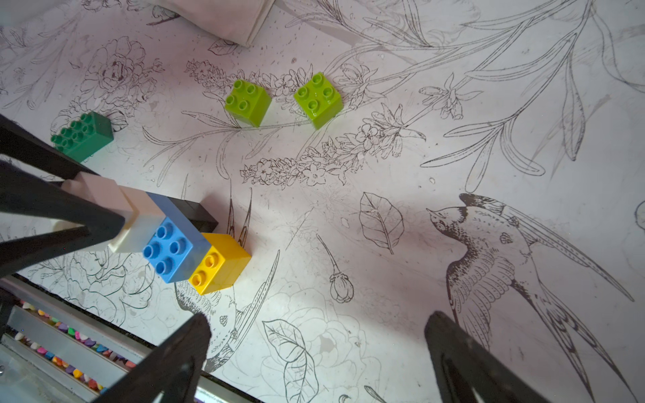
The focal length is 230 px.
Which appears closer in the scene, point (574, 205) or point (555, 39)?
point (574, 205)

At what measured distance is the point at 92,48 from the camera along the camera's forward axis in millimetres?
320

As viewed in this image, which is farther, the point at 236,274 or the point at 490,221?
the point at 236,274

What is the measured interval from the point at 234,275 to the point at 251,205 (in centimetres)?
6.0

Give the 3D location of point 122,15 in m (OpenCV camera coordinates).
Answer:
(-0.273, -0.237, 0.317)

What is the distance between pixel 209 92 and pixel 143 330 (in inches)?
9.33

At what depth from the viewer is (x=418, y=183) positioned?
0.182m

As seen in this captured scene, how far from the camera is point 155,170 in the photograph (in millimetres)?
252

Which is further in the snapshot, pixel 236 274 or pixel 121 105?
pixel 121 105

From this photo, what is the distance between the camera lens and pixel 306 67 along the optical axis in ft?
0.743

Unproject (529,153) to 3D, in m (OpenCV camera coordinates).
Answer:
(0.156, -0.029, 0.166)

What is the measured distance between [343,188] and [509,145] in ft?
0.420

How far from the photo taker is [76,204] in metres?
0.108

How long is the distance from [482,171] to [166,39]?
14.73 inches

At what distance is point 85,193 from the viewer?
129 millimetres

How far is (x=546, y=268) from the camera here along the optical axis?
15.2cm

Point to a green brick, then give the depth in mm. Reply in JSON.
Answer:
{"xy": [84, 135], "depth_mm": 264}

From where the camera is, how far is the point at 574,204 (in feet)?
0.506
